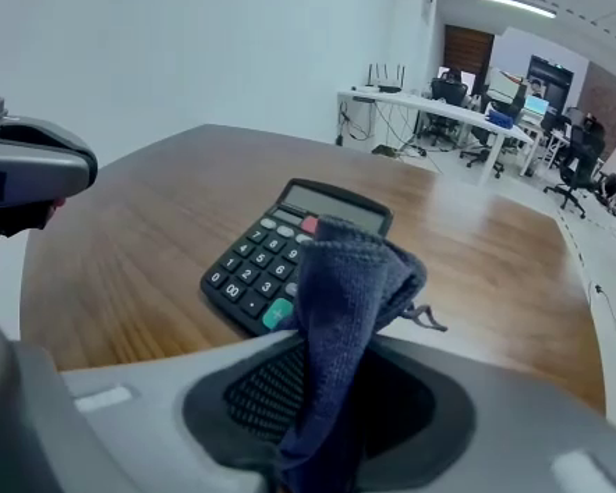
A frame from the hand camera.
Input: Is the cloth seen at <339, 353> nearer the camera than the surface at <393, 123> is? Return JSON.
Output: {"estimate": true}
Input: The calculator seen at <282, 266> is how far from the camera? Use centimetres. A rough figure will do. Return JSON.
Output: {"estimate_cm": 17}
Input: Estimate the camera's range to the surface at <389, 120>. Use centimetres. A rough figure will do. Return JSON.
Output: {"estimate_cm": 182}
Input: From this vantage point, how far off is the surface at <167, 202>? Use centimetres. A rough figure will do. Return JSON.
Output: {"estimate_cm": 28}
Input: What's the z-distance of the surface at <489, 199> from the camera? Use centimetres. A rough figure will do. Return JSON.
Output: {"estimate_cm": 27}
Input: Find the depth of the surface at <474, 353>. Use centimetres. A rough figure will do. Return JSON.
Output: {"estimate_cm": 12}
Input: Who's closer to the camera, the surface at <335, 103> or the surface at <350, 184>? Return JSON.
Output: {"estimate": "surface at <350, 184>"}
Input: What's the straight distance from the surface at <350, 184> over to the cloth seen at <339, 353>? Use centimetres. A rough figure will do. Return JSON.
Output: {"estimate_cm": 27}
